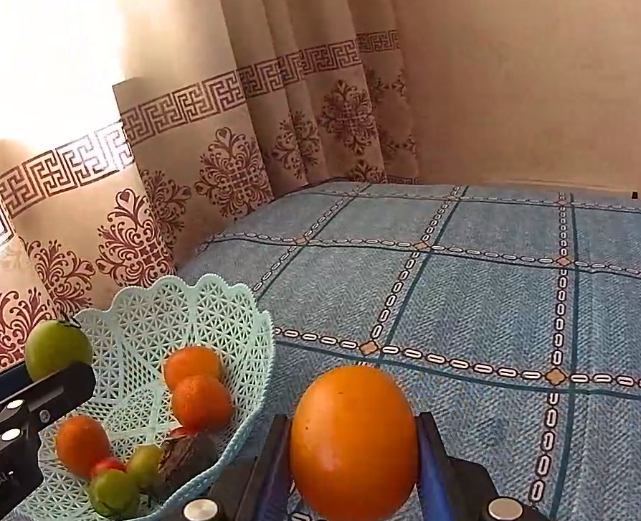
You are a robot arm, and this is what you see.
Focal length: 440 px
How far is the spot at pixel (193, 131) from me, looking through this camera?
Estimated at 561 millimetres.

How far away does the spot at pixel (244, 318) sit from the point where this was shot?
That's 301 millimetres.

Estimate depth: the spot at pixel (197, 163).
The camera is 586 millimetres from the spot at pixel (197, 163).

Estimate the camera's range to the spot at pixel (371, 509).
94 millimetres or so.

